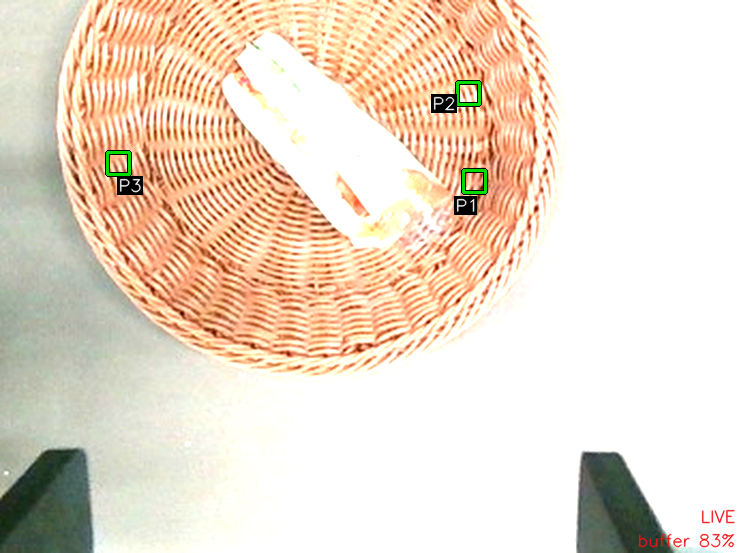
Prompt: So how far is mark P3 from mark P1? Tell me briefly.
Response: Around 22.2 centimeters.

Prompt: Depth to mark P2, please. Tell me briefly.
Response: Estimated at 50.4 centimeters.

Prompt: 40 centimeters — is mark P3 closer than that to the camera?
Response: No.

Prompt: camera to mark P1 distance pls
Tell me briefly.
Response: Somewhere near 52.1 centimeters.

